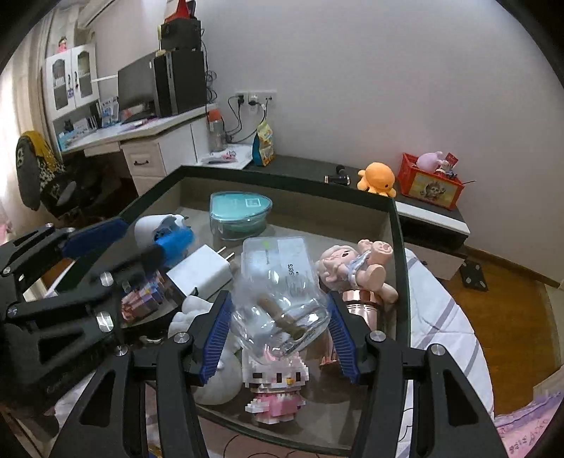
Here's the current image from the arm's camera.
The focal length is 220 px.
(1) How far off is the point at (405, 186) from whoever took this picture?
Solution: about 0.897 meters
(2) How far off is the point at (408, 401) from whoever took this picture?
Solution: about 0.110 meters
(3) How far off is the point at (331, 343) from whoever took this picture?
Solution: about 0.128 meters
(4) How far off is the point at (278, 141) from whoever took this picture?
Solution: about 1.166 meters
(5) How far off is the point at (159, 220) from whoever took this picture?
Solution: about 0.182 meters
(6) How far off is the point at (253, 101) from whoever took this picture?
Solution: about 1.021 meters
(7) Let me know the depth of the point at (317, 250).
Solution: about 0.228 meters
